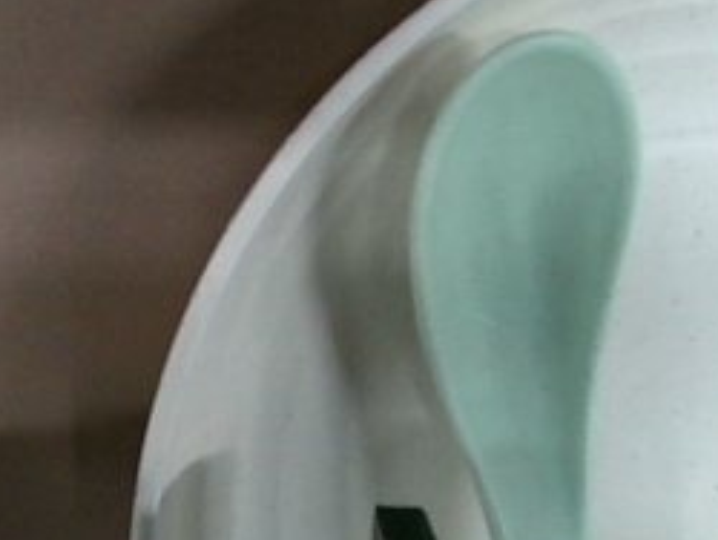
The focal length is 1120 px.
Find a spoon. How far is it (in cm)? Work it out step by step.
Pixel: (524, 191)
Edges: (490, 529), (539, 34)
Size in the image = √((539 − 490)² + (529 − 34)²) = 497 px
Physical size ≈ 7.9 cm
Depth = focal length × physical size / size in the image = 1120 × 7.9 / 497 = 17.8 cm
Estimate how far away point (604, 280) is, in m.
0.175
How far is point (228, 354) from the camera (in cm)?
16.9
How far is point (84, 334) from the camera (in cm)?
17.5
